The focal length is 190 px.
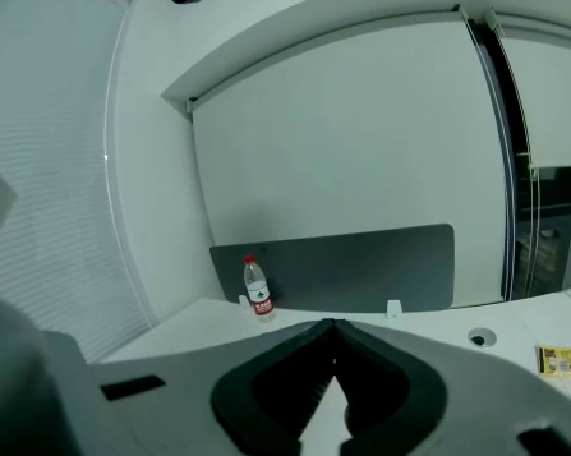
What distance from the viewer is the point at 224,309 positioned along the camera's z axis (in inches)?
29.40

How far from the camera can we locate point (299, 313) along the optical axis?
0.600 meters

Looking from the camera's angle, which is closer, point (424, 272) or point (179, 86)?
point (424, 272)

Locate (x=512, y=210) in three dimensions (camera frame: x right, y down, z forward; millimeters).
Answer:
(712, -60, 344)

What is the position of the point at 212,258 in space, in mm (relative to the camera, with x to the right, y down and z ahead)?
(-283, 117, 749)

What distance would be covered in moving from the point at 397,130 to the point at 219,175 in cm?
77.0

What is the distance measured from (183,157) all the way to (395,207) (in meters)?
1.002

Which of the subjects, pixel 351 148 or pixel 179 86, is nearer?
pixel 351 148

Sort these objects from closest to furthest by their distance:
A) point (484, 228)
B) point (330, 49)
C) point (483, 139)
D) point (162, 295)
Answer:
point (483, 139)
point (484, 228)
point (330, 49)
point (162, 295)

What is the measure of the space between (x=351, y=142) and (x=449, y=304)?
1.873 ft

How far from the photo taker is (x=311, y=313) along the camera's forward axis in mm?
585

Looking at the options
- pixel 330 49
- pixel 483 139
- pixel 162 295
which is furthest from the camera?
pixel 162 295

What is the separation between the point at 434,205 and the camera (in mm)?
479

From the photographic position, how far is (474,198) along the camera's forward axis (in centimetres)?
40.8

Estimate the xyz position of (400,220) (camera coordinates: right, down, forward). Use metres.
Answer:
(0.368, -0.025, 0.546)

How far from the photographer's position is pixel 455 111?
384mm

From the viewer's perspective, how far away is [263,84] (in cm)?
69.2

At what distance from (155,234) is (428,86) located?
1169 mm

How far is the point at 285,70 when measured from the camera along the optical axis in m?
0.635

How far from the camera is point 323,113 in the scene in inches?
23.61

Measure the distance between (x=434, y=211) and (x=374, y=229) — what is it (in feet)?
0.683

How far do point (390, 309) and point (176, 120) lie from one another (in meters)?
1.241
